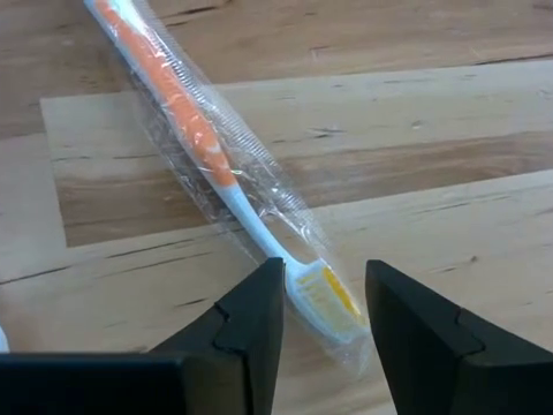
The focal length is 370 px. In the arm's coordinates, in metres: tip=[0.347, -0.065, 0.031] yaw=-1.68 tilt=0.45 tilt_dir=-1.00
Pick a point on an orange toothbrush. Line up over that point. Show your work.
Orange toothbrush: pixel (195, 137)
Where the gripper would land: (304, 265)
Error right in the picture ≈ -0.035 m
Error up in the picture ≈ 0.039 m
Picture right, in the arm's axes = (cos(yaw), sin(yaw)) = (cos(-1.68), sin(-1.68)) = (-0.109, -0.994)
Picture up, in the arm's axes = (-sin(yaw), cos(yaw)) = (0.994, -0.109)
Move = error right * picture right + error up * picture up = -0.035 * (-0.109, -0.994) + 0.039 * (0.994, -0.109) = (0.043, 0.031) m
Target = tip + move = (0.347, -0.065) + (0.043, 0.031) = (0.390, -0.034) m
Distance to move = sqrt(0.043^2 + 0.031^2) = 0.053 m
Lined up to begin with (within 0.02 m)? 0.053 >= 0.02, so no
